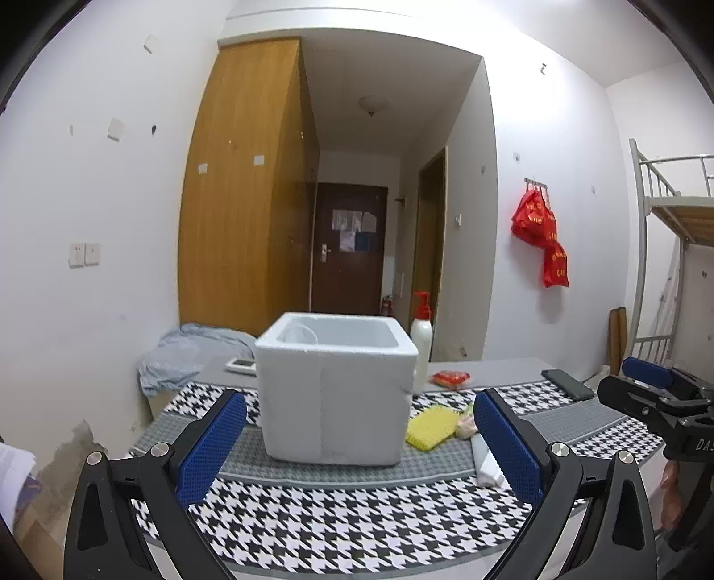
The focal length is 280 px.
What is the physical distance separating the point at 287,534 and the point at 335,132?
12.188ft

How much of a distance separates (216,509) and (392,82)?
2.70 meters

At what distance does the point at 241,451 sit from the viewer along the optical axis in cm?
31.5

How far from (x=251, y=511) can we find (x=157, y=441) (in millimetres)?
192

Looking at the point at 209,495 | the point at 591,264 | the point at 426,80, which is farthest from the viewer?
the point at 426,80

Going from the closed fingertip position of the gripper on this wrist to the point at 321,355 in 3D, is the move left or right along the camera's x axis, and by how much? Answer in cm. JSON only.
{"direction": "left", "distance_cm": 3.9}

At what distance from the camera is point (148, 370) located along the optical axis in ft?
3.21

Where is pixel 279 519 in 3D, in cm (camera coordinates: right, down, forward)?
(-8.3, 21.7, 21.6)

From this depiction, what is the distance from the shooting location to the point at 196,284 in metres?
1.41

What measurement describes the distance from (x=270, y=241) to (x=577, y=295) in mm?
2068

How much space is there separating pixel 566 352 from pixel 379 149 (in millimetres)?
3460

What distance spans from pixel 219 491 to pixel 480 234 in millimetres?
1767

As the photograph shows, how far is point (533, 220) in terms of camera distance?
1.26m

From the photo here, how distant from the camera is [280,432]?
0.975 feet

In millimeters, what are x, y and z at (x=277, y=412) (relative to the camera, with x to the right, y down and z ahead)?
(-93, 118, 291)

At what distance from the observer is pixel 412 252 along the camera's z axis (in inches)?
121.84

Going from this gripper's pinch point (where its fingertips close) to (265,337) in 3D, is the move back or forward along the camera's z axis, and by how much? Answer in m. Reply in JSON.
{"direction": "forward", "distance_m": 0.173}

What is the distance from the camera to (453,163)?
6.290 ft

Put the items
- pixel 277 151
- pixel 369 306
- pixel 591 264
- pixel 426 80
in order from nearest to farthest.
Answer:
1. pixel 277 151
2. pixel 591 264
3. pixel 426 80
4. pixel 369 306

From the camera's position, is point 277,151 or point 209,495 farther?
point 277,151

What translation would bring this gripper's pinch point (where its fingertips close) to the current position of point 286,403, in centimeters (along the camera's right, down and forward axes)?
(-8.1, 6.9, 15.8)

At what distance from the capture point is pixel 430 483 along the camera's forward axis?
28.2cm

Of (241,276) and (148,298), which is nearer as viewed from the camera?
(148,298)

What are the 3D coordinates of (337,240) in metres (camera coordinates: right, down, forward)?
(-0.311, -1.012, 3.901)

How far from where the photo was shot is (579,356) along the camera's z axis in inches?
63.27

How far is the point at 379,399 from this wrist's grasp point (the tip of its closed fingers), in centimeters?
17.7

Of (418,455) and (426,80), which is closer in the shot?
(418,455)
